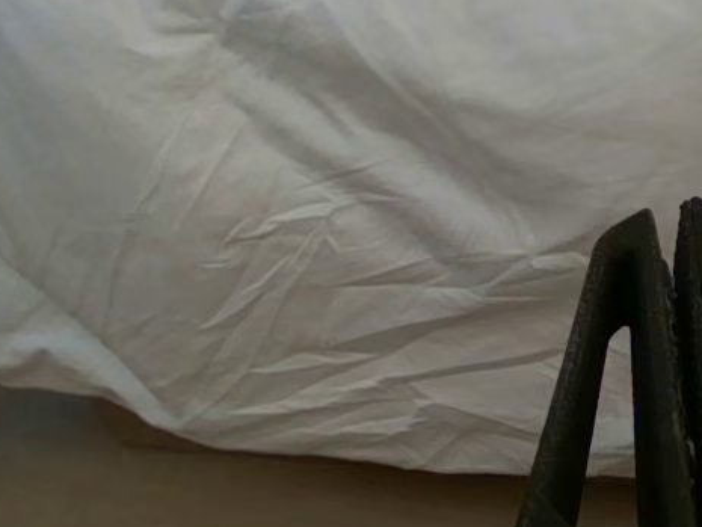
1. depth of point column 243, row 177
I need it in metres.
0.564 m or so.
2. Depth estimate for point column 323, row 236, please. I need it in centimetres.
Looks like 56.0 cm.
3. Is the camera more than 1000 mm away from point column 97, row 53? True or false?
false
